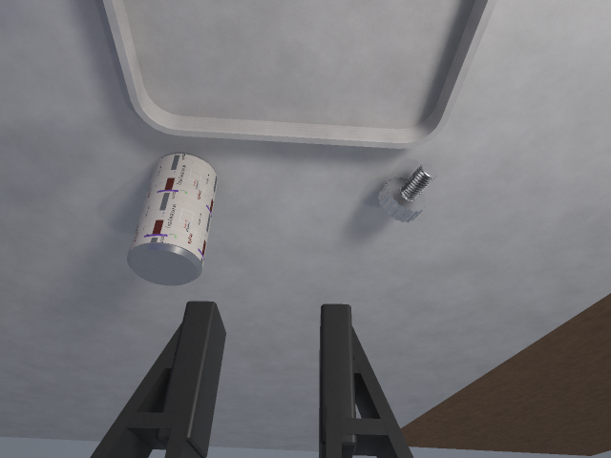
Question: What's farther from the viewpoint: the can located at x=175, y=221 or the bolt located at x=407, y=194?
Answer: The bolt

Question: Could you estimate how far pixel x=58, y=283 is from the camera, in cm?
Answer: 63.2 centimeters

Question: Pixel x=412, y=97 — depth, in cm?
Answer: 38.4 centimeters

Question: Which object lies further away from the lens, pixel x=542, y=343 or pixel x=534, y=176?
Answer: Pixel x=542, y=343

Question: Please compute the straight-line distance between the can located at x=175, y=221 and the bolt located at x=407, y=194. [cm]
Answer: 23.1 centimeters

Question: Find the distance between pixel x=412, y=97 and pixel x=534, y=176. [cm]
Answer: 18.3 centimeters

